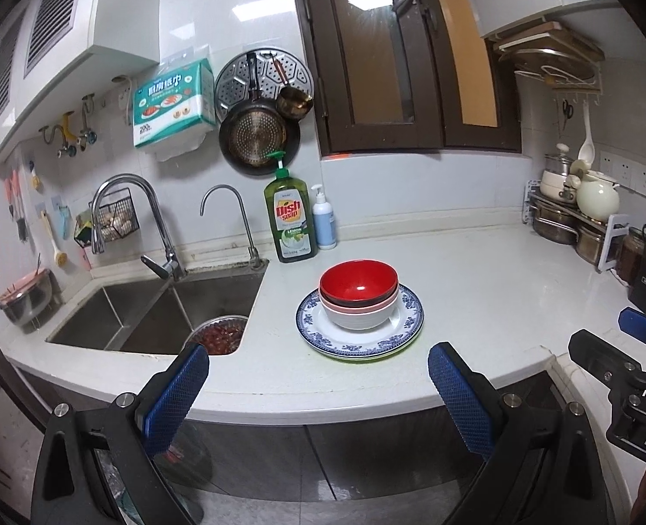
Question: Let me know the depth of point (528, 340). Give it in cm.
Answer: 32.0 cm.

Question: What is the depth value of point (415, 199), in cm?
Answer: 72.8 cm.

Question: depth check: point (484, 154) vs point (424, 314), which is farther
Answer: Point (484, 154).

